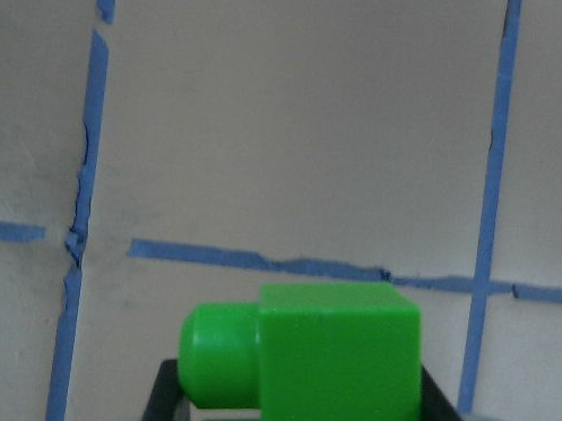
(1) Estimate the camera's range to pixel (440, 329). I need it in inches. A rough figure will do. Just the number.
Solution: 13
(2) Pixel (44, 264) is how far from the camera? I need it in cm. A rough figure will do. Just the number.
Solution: 28
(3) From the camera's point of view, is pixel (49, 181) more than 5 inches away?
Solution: yep
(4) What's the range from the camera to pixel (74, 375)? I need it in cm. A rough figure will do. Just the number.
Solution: 29
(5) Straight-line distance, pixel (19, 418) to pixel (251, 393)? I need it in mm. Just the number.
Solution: 210
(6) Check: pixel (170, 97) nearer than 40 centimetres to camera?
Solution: yep
